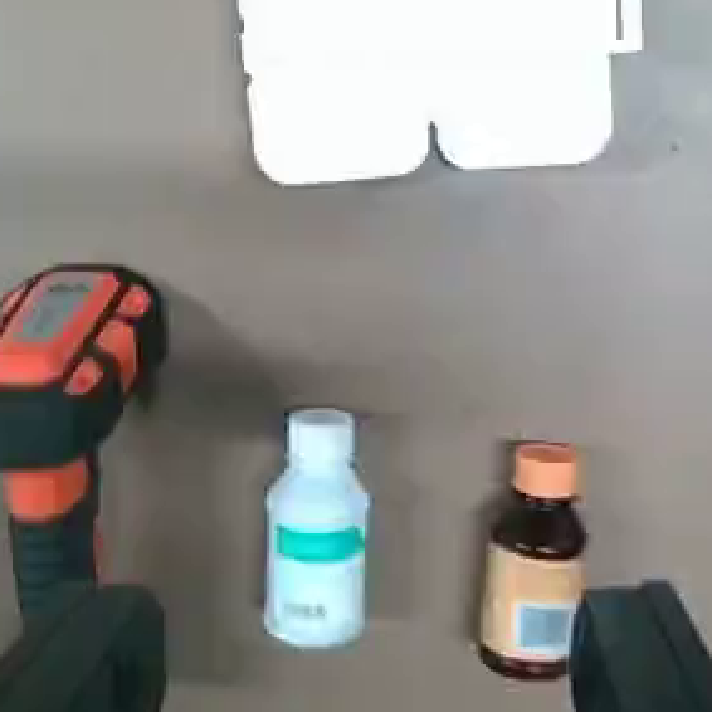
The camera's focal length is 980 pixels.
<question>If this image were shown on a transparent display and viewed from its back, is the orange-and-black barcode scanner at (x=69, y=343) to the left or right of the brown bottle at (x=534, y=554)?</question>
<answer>Right</answer>
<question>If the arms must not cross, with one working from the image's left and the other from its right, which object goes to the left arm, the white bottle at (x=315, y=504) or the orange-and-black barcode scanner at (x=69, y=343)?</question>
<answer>The orange-and-black barcode scanner</answer>
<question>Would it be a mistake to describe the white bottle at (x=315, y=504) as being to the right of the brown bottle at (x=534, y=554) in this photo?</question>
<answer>Yes</answer>
